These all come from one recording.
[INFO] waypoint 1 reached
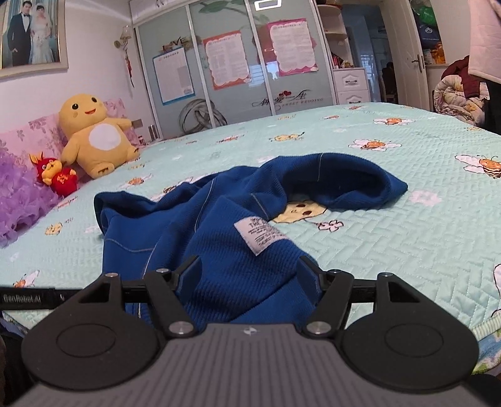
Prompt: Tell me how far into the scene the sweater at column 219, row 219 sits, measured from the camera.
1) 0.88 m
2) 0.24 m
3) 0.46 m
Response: 2) 0.24 m

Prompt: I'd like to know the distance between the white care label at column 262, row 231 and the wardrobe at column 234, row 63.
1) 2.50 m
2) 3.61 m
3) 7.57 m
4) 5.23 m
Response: 1) 2.50 m

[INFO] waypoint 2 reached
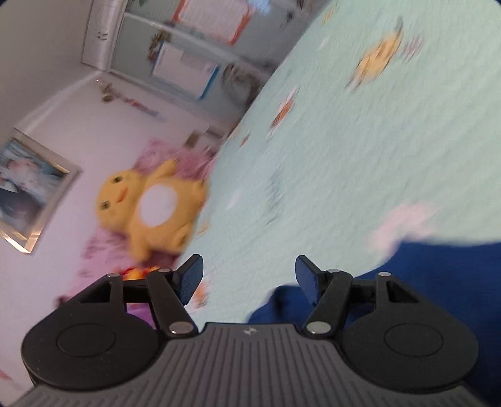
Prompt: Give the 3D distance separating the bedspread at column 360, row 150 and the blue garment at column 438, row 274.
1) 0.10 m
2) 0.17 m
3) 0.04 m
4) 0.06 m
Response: 2) 0.17 m

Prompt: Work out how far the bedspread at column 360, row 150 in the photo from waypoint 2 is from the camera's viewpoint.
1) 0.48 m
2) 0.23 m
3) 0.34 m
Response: 2) 0.23 m

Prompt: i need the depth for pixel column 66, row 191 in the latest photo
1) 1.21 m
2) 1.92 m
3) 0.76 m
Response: 1) 1.21 m

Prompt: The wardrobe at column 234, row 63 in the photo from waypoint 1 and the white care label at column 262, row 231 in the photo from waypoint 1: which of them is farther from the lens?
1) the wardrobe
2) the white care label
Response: 1) the wardrobe

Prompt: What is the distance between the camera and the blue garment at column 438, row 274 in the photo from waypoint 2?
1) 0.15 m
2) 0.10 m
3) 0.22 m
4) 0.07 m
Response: 2) 0.10 m

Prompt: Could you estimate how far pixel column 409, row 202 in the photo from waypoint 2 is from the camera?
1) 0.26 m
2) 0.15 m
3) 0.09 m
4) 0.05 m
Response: 2) 0.15 m

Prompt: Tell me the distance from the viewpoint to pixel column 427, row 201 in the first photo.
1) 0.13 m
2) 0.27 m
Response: 2) 0.27 m

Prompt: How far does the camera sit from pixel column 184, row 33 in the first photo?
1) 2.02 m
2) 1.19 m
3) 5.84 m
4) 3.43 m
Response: 1) 2.02 m

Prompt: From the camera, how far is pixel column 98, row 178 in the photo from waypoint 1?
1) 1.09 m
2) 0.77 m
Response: 1) 1.09 m

